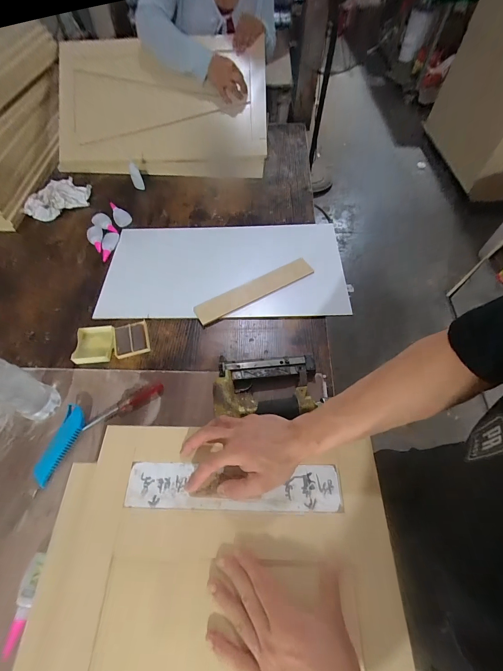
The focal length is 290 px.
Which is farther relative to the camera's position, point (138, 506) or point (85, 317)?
point (85, 317)

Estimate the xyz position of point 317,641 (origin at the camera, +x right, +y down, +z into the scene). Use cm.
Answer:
(6.4, 29.7, 26.9)

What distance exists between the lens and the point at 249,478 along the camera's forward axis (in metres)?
0.346

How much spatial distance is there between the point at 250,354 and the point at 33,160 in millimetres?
787

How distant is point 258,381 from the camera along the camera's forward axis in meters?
0.515

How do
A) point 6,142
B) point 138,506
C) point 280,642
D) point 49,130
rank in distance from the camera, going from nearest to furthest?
1. point 280,642
2. point 138,506
3. point 6,142
4. point 49,130

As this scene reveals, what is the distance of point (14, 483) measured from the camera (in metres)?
0.439

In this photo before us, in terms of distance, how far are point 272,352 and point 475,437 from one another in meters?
0.325

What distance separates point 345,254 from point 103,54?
5.650ft

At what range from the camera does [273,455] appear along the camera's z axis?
13.83 inches

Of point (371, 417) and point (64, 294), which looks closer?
point (371, 417)

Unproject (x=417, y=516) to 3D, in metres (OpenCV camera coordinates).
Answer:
(0.242, 0.265, 0.418)

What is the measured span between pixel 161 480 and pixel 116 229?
648 mm

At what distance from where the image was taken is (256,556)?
338mm

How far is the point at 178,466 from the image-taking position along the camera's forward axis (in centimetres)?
39.2

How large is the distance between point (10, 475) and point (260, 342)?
47.8cm

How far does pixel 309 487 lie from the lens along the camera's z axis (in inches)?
14.77

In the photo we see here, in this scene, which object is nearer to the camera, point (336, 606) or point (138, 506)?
point (336, 606)

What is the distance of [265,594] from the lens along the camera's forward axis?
304mm

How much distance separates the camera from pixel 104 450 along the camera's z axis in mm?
410

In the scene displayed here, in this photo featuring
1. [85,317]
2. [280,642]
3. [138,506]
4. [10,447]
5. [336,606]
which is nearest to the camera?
[280,642]

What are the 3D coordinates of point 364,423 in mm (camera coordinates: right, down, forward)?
(136, 107, 347)

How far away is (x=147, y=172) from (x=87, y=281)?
1.464 ft
